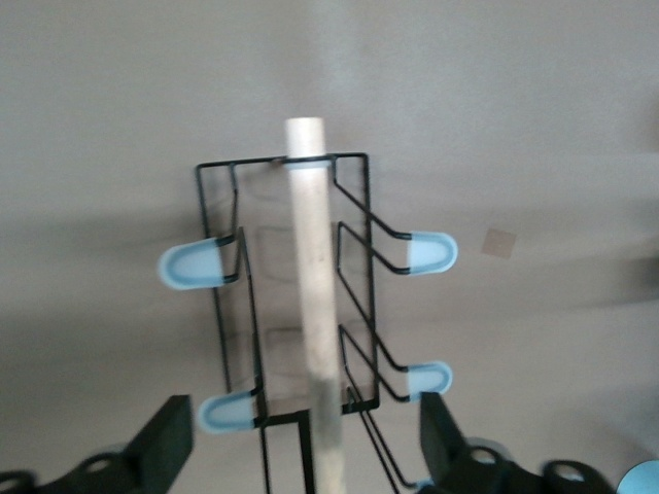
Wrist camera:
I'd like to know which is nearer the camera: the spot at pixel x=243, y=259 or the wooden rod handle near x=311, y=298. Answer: wooden rod handle near x=311, y=298
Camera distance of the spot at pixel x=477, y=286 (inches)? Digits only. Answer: 14
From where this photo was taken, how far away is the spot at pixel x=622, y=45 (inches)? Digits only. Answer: 13
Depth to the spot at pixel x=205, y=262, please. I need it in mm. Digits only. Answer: 211
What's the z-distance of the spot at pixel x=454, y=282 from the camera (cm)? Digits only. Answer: 36
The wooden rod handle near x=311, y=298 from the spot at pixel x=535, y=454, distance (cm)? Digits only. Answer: 37
